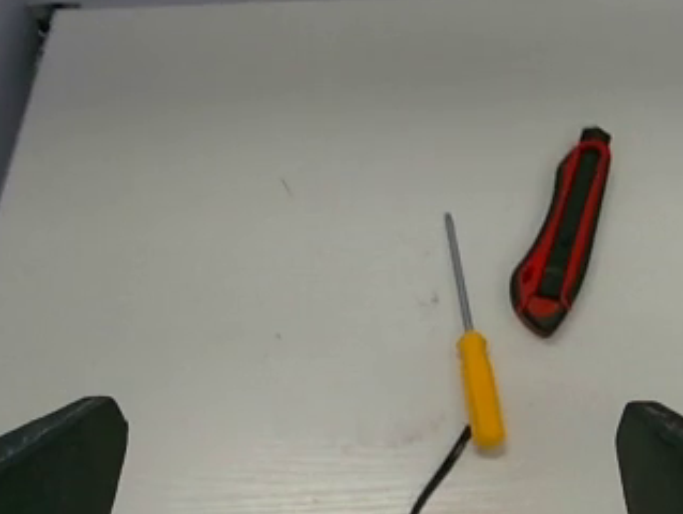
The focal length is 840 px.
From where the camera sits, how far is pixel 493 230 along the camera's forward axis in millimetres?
525

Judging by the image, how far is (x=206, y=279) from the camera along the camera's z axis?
52.5 cm

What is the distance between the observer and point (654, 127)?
56.2 centimetres

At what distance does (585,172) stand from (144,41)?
0.350 meters

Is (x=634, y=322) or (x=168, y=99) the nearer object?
(x=634, y=322)

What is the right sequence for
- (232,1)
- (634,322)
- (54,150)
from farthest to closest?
(232,1) > (54,150) > (634,322)

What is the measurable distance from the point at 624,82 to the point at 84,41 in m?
0.405

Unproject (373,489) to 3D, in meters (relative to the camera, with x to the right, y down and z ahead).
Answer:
(0.017, 0.123, 0.434)

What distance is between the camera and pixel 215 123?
1.980ft

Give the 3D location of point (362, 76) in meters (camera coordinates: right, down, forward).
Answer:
(0.017, -0.130, 0.616)

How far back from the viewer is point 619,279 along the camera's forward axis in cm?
49.4

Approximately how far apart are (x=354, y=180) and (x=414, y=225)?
0.179 feet

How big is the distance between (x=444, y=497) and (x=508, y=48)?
34.6 cm

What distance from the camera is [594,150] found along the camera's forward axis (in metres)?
0.535

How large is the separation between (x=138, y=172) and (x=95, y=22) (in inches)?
6.54

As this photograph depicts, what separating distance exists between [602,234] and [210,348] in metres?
0.249

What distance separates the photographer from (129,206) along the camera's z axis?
0.565 metres

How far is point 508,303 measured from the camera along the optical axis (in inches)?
19.40

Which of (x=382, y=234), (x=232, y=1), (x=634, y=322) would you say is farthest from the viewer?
(x=232, y=1)

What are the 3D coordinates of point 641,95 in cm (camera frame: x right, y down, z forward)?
(21.0, -11.3, 58.0)

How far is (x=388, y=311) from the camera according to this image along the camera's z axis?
49.7cm

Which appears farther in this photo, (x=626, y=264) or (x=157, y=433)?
(x=626, y=264)

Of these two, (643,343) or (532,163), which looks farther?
(532,163)
